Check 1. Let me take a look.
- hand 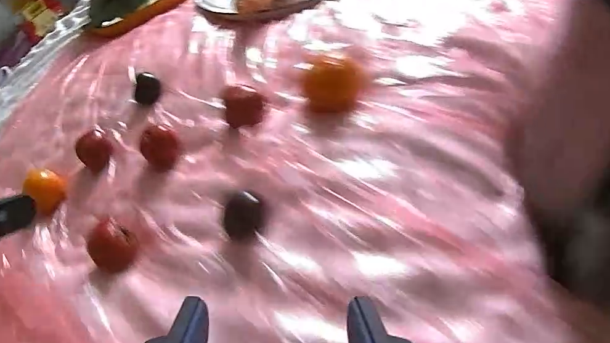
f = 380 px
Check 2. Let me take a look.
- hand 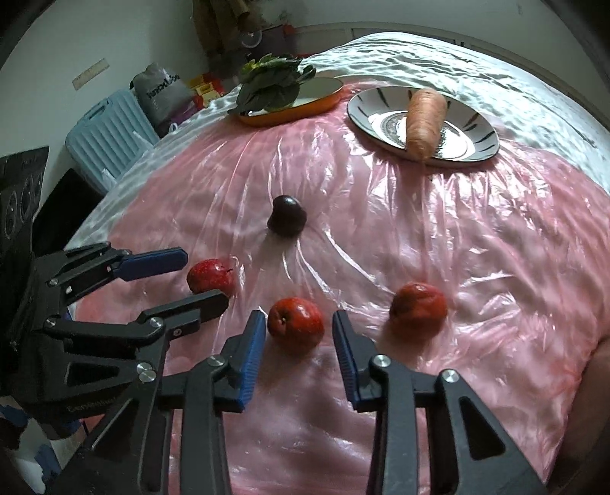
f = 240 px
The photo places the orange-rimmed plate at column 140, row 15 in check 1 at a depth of four hundred eleven millimetres.
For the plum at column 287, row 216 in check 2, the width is twenty-five millimetres.
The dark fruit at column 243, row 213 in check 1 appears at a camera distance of two hundred ten millimetres.
